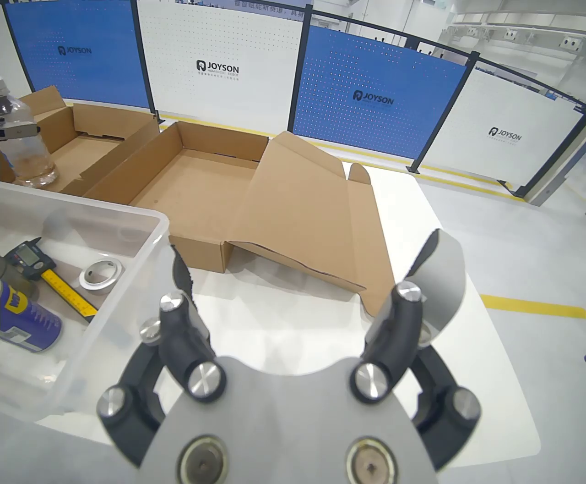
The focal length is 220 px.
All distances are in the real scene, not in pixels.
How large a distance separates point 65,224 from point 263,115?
2365mm

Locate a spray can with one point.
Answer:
(24, 318)

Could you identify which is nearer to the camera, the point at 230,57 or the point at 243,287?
the point at 243,287

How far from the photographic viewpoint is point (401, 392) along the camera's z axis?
24.2cm

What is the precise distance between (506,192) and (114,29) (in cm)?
439.8

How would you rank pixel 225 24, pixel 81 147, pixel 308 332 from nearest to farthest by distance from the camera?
pixel 308 332 < pixel 81 147 < pixel 225 24

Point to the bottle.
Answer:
[24, 146]

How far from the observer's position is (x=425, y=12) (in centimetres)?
201.0

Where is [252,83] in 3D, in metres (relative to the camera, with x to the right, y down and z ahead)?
(-0.391, -1.442, 2.077)

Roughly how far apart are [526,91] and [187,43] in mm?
3133

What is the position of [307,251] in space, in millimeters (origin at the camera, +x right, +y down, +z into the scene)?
(22, 28, 315)

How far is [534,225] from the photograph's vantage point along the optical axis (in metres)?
2.017

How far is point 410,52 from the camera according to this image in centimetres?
177.6

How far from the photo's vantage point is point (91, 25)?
1771 millimetres

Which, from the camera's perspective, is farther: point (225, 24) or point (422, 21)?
point (422, 21)

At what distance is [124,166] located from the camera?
351 mm

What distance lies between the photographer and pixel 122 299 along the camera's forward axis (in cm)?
18.4

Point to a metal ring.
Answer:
[102,274]

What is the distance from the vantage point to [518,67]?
2007 millimetres

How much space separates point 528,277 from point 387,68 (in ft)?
6.646

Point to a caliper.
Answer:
[30, 259]
